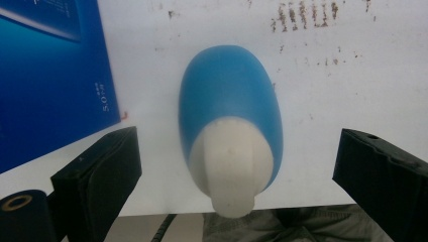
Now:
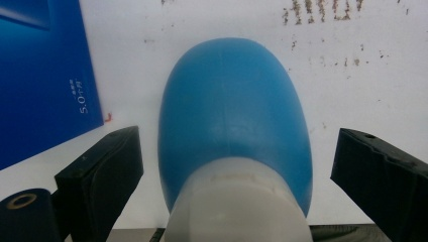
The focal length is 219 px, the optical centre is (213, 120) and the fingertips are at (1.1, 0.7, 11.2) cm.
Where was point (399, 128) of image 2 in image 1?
[375, 117]
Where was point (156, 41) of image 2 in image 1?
[165, 49]
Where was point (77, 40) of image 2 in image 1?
[99, 50]
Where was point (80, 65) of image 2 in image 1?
[102, 70]
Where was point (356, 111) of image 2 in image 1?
[338, 103]
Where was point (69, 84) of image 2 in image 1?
[94, 86]
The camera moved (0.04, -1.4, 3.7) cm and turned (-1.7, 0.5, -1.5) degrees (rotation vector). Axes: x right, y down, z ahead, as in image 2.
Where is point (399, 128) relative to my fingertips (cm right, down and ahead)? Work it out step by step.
Match in image 1: (375, 117)
Lens distortion: small
With the camera's turn undone = (375, 117) rotated by (1.7, -0.5, 1.5) degrees = (372, 115)
Shift in x = 372 − 399 = -27 px
Pixels from centre = 372 − 213 = 159 px
Depth = (focal length × move right − pixels from centre × move ahead) ÷ shift = (219 × 0.04 − 159 × 3.7) ÷ (-27) = (8.76 − 588.3) ÷ (-27) = -579.54 ÷ (-27) = 21.5 cm
Right of the camera ≈ 18.5 cm
Down from the camera ≈ 0.8 cm
Offset = (right, down, depth) − fingertips = (18.5, 0.8, 21.5) − (1.1, 0.7, 11.2) = (17.4, 0.1, 10.3) cm
Would the fingertips close on that exact spot? no
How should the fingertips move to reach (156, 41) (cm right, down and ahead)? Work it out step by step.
Match in image 1: (165, 49)
Lens distortion: small
With the camera's turn undone = (165, 49) rotated by (1.7, -0.5, 1.5) degrees = (164, 40)
Shift in x = 164 − 156 = 8 px, too small to triangulate
Estimated depth ≈ 21.8 cm
Right of the camera = (x − centre x) × depth ÷ focal length = (156 − 213) × 21.8 ÷ 219 = -5.7 cm
Down from the camera = (y − centre y) × depth ÷ focal length = (41 − 120) × 21.8 ÷ 219 = -7.9 cm
Offset = (right, down, depth) − fingertips = (-5.7, -7.9, 21.8) − (1.1, 0.7, 11.2) = (-6.8, -8.6, 10.6) cm
Would the fingertips close on that exact spot? no
